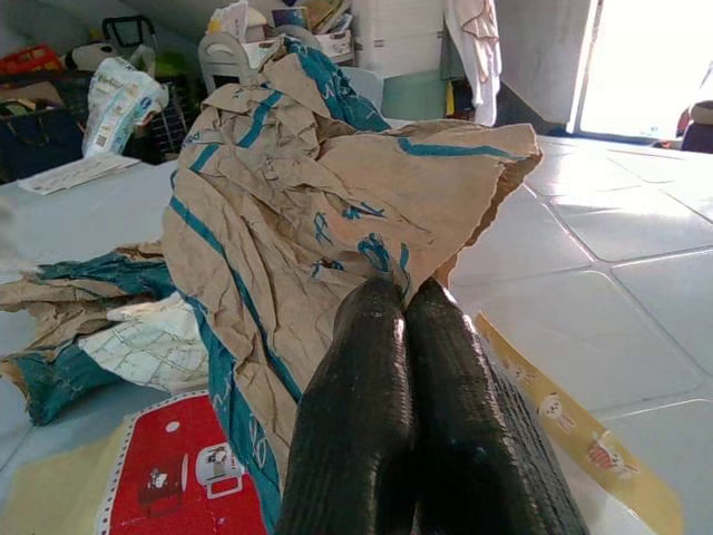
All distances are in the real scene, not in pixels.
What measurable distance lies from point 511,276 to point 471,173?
21.3cm

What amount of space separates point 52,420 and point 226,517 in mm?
120

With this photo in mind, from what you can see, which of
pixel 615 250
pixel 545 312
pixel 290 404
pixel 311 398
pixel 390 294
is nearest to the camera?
pixel 311 398

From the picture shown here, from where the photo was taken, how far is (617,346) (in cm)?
23.4

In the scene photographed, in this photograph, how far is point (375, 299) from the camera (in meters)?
0.08

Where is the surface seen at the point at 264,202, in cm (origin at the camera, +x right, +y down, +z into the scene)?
(-2.7, -1.7, 13.3)

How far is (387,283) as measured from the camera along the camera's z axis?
0.09m

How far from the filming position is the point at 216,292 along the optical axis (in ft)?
0.40

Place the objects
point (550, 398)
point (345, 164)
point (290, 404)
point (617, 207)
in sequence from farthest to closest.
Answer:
1. point (617, 207)
2. point (550, 398)
3. point (345, 164)
4. point (290, 404)

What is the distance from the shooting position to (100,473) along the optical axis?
17.3 cm

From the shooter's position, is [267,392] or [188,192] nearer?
[267,392]

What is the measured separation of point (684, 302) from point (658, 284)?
0.064ft

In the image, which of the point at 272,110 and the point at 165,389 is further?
the point at 165,389

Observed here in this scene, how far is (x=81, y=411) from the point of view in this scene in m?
0.21

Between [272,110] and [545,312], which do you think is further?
[545,312]

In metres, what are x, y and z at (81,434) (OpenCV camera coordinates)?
(-0.125, 0.079, 0.206)

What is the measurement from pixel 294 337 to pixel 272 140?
6.5cm

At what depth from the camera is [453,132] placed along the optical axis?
0.378 ft

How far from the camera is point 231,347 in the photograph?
11.3cm

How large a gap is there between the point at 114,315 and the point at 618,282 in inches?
11.50

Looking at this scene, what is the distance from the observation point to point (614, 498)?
146 millimetres

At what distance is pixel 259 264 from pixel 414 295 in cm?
5.0

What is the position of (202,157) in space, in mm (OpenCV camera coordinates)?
(-51, -34, 149)
